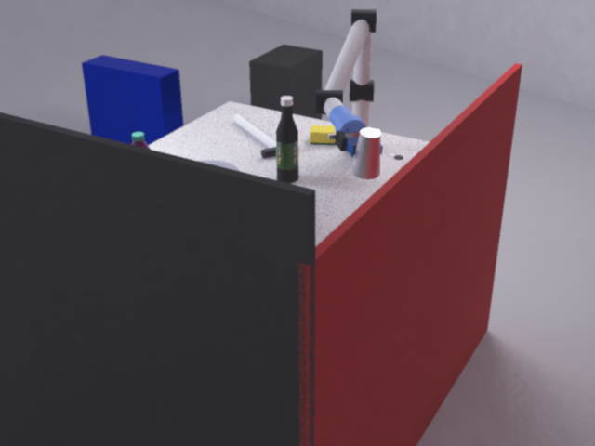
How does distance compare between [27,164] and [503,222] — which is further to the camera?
[503,222]

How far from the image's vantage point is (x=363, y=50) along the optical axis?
222.8cm

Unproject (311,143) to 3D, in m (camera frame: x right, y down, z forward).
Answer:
(0.043, -0.236, 2.415)

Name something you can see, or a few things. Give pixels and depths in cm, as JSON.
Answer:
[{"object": "bottle", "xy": [287, 144], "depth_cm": 213.3}, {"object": "hammer", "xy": [258, 136], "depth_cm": 242.9}]

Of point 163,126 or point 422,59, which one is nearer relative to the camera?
point 163,126

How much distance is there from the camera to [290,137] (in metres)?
2.124

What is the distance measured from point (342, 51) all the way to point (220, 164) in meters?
0.457

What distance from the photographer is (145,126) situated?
378.5 centimetres

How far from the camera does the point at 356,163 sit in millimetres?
1851

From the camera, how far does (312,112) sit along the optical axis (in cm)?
386.7

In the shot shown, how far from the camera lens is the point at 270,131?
2.510 metres

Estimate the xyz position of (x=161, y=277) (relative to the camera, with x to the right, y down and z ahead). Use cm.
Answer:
(-25.0, 10.0, 149.1)

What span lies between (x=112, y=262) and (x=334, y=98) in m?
0.768

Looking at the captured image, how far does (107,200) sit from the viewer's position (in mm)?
1475

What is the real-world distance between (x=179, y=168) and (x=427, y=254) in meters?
0.715

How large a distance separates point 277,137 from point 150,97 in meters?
1.707

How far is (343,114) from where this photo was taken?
1954mm

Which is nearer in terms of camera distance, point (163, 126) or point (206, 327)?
point (206, 327)
